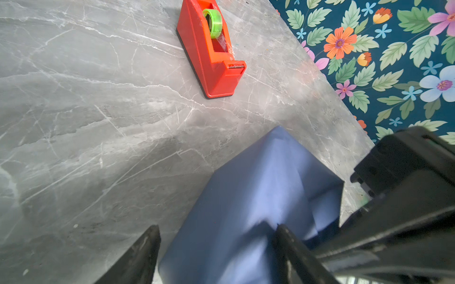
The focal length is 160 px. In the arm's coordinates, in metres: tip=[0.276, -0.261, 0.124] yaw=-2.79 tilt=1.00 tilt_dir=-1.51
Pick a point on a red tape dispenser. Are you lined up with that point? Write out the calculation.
Red tape dispenser: pixel (202, 33)
Spot straight below the gripper: (217, 235)
Offset right in the picture ≈ -0.002 m
Offset up in the picture ≈ 0.259 m
Picture right, in the arm's axes = (cos(yaw), sin(yaw)) = (cos(-2.79), sin(-2.79)) = (-0.939, -0.344)
Picture up, in the arm's axes = (-sin(yaw), cos(yaw)) = (0.344, -0.939)
Move = offset right · picture right + offset up · picture up = -0.002 · (-0.939, -0.344) + 0.259 · (0.344, -0.939) = (0.091, -0.243) m
Goal = tip + move = (0.276, -0.261) + (0.091, -0.243) = (0.367, -0.504) m
Length of the move = √(0.091² + (-0.243)²) = 0.259 m
Lined up (within 0.02 m)? 0.259 ≥ 0.02, so no
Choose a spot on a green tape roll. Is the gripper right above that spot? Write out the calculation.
Green tape roll: pixel (212, 14)
Spot straight below the gripper: (217, 235)
Offset right in the picture ≈ 0.007 m (measured parallel to the ground, though from here the point appears left of the landing spot)
Offset up in the picture ≈ 0.284 m
Picture right, in the arm's axes = (cos(yaw), sin(yaw)) = (cos(-2.79), sin(-2.79)) = (-0.939, -0.344)
Picture up, in the arm's axes = (-sin(yaw), cos(yaw)) = (0.344, -0.939)
Move = offset right · picture right + offset up · picture up = 0.007 · (-0.939, -0.344) + 0.284 · (0.344, -0.939) = (0.091, -0.269) m
Goal = tip + move = (0.276, -0.261) + (0.091, -0.269) = (0.367, -0.530) m
Length of the move = √(0.091² + (-0.269)²) = 0.284 m
Lined up (within 0.02 m)? 0.284 ≥ 0.02, so no
